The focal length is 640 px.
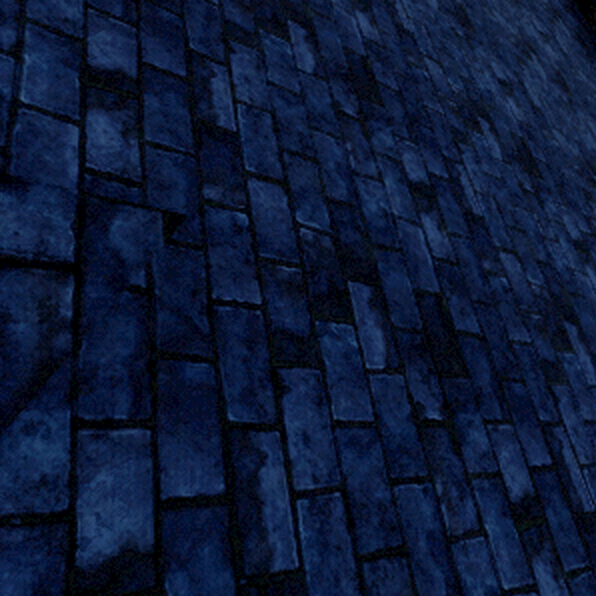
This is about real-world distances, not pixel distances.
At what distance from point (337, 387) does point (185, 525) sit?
2.14 feet

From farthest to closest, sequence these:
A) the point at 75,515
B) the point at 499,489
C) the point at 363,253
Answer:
the point at 363,253 → the point at 499,489 → the point at 75,515

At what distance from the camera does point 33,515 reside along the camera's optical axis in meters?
1.52

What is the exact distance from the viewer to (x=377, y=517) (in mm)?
2000

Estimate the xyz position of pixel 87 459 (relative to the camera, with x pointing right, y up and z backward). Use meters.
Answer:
(-0.45, -0.35, -1.63)

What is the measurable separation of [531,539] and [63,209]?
190 cm

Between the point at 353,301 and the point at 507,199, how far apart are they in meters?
1.69

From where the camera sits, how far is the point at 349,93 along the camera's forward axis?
3103 millimetres

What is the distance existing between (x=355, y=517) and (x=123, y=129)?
1.40 metres

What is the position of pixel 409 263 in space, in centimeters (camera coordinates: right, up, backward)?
(48, 16, -271)

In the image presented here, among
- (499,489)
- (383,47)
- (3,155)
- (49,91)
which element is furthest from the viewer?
(383,47)

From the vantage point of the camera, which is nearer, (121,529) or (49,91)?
(121,529)

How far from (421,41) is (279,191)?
220 cm

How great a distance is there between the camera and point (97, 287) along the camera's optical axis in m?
1.85

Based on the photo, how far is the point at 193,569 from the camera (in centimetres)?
165

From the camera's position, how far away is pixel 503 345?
2827 millimetres

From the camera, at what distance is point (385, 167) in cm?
297

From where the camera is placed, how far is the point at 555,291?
339 centimetres

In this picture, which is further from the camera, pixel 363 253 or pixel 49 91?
pixel 363 253

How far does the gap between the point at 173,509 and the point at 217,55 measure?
5.77ft

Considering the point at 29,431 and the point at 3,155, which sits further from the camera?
the point at 3,155

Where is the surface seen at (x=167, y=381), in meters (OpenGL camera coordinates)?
(-0.32, -0.20, -1.83)

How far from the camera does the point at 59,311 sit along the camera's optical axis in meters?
1.78
